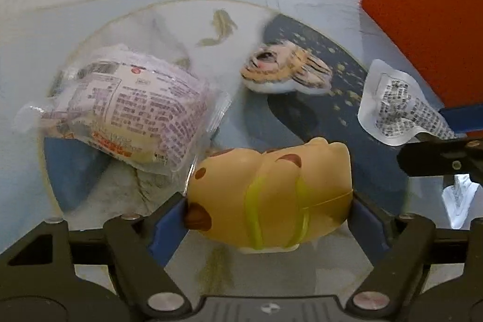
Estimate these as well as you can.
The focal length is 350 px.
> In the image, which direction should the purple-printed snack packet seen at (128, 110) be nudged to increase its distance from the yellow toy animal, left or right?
left
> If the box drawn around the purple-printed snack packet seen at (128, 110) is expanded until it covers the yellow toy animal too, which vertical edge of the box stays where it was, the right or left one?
left
